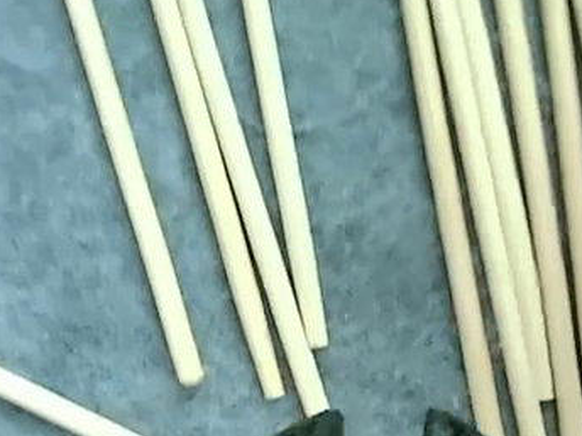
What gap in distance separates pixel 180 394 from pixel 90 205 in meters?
0.047

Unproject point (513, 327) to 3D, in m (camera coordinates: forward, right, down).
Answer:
(0.163, 0.049, 0.024)

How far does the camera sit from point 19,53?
185mm

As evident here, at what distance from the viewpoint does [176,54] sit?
0.177m

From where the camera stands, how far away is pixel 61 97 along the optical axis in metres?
0.183

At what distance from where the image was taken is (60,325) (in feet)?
0.584

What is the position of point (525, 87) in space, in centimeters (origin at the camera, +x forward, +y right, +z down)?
(16.8, 5.2, -2.9)

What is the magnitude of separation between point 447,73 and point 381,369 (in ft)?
0.223

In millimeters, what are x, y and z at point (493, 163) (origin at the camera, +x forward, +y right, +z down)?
(168, 45, -13)

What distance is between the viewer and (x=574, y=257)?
0.540ft

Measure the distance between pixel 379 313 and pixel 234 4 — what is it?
0.077 m

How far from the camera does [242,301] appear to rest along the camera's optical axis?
17.1cm

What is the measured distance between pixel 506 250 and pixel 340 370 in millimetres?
46

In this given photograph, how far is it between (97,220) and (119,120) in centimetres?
2.3

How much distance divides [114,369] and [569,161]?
11.2cm

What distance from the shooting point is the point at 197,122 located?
0.175 metres

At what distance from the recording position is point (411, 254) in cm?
17.0

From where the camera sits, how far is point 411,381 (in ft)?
0.550
